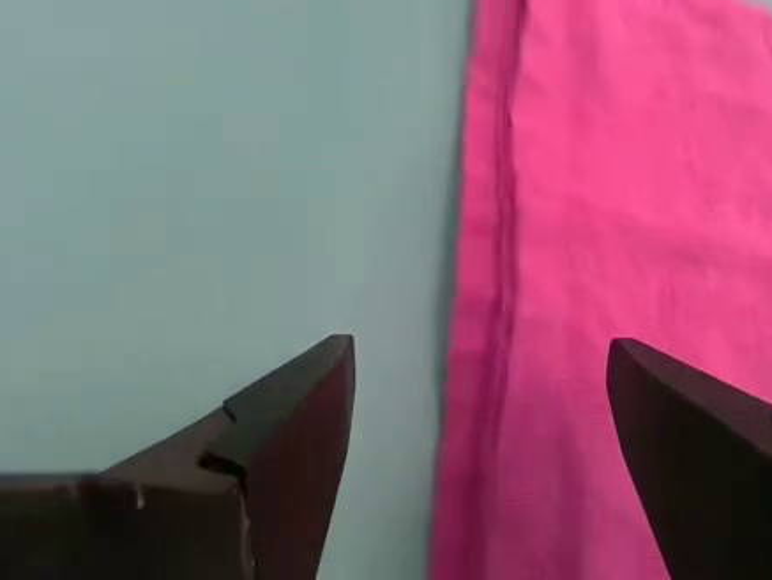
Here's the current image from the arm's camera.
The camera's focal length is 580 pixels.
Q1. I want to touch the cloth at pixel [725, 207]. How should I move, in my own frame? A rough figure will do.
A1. 9 centimeters to the right, then 1 centimeter up, then 9 centimeters forward.

